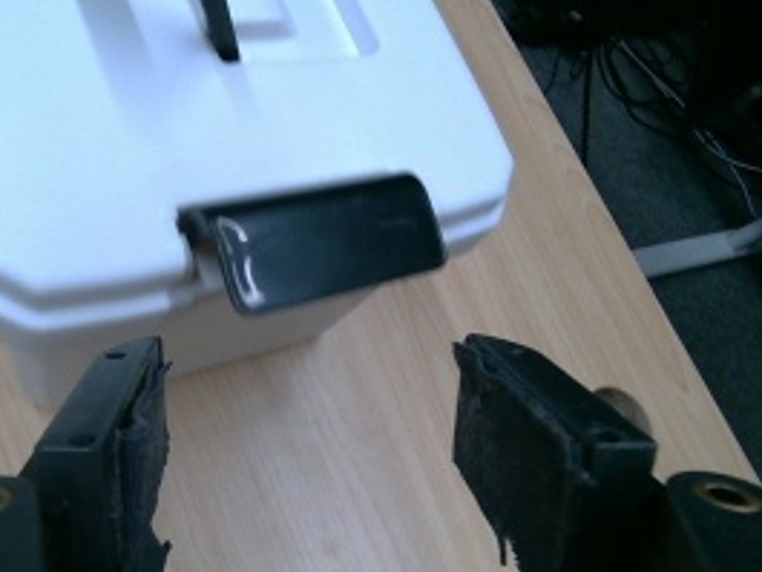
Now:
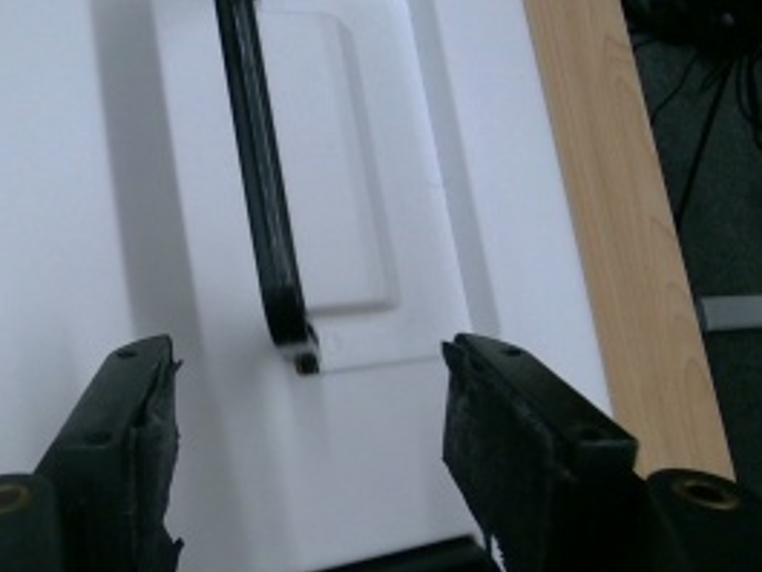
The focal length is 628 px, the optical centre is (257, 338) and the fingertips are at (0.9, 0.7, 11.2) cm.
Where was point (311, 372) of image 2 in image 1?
[233, 60]
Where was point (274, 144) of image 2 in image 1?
out of view
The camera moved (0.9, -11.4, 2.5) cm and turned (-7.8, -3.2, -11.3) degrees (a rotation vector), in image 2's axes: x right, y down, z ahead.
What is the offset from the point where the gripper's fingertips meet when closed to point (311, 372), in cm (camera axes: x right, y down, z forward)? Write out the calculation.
Same point in image 1: (233, 60)
Lens distortion: small
Corrected for the turn = (233, 60) rotated by (7.8, 3.2, 11.3) degrees = (335, -45)
Disparity in y = -45 - 372 = -417 px
Pixels from centre = -45 - 338 = -383 px
Depth = (focal length * move down - pixels from centre * move ahead) / disparity = (628 * (-11.4) - (-383) * 2.5) / (-417) = (-7159.2 - (-957.5)) / (-417) = -6201.7 / (-417) = 14.9 cm
Right of the camera = (x - centre x) * depth / focal length = (311 - 257) * 14.9 / 628 = 1.3 cm
Down from the camera = (y - centre y) * depth / focal length = (372 - 338) * 14.9 / 628 = 0.8 cm
Offset = (right, down, depth) - fingertips = (1.3, 0.8, 14.9) - (0.9, 0.7, 11.2) = (0.4, 0.1, 3.7) cm
Would the fingertips close on that exact spot? no
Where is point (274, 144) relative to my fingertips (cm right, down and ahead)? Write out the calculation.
Same point in image 1: out of view, so can't triangulate
Depth by eye: about 15.1 cm
Right of the camera = (x - centre x) * depth / focal length = (274 - 257) * 15.1 / 628 = 0.4 cm
Down from the camera = (y - centre y) * depth / focal length = (144 - 338) * 15.1 / 628 = -4.7 cm
Offset = (right, down, depth) - fingertips = (0.4, -4.7, 15.1) - (0.9, 0.7, 11.2) = (-0.5, -5.4, 3.9) cm
Would the fingertips close on that exact spot? no
